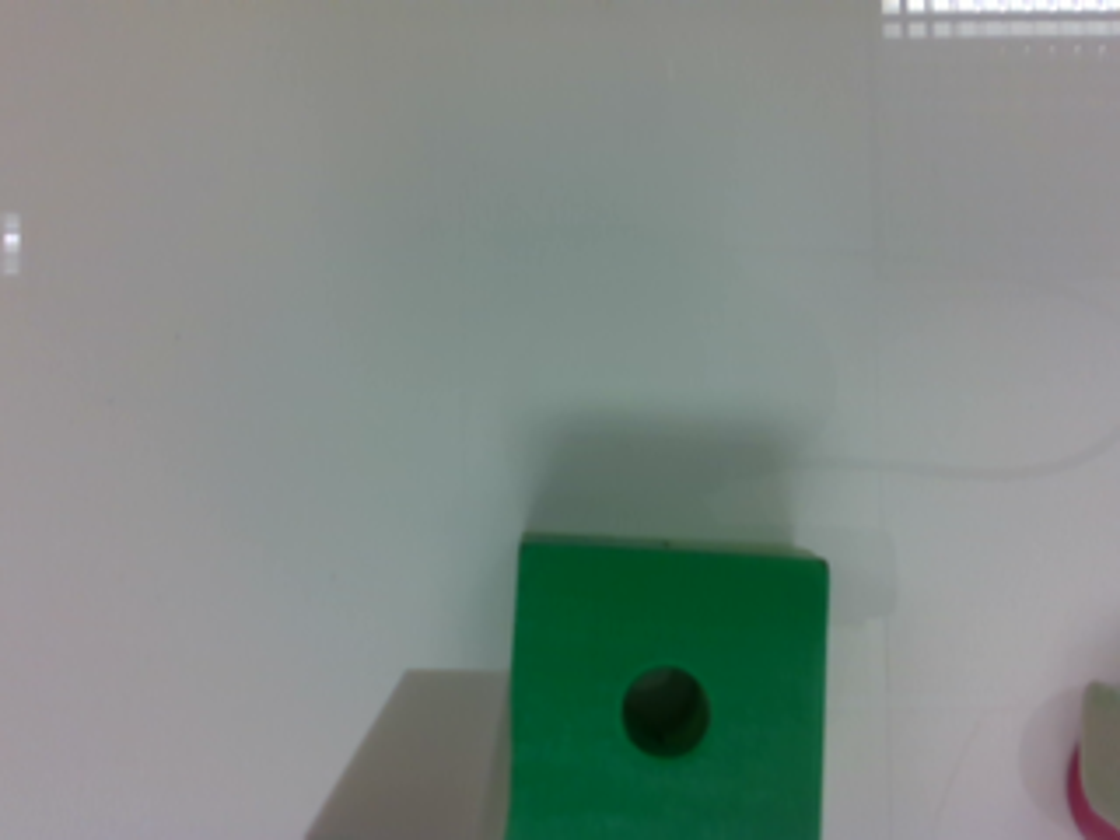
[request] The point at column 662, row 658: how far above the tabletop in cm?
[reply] 3
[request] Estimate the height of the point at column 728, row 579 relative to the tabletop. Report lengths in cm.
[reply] 3
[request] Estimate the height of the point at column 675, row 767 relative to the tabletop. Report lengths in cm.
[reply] 4
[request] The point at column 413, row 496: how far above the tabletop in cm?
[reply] 0
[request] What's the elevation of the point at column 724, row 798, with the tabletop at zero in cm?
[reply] 4
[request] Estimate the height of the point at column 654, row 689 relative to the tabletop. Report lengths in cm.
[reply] 3
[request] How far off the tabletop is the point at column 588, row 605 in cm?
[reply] 3
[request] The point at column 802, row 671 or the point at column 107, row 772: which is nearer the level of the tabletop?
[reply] point at column 107, row 772
